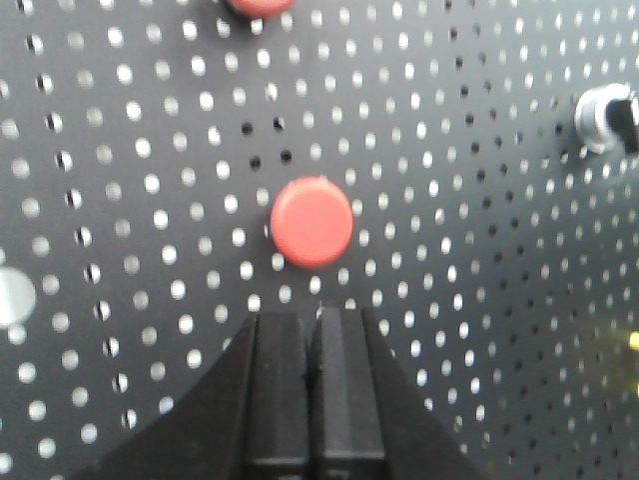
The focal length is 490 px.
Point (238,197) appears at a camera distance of 22.6 cm.
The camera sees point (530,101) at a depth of 28.6 cm.
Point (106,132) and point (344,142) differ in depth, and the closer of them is point (106,132).
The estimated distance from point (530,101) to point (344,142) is 12.1 cm.
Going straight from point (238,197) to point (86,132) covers 6.8 cm.
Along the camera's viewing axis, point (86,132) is 20.4 cm out.
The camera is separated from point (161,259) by 21.3 cm.
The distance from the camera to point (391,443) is 6.9 cm.
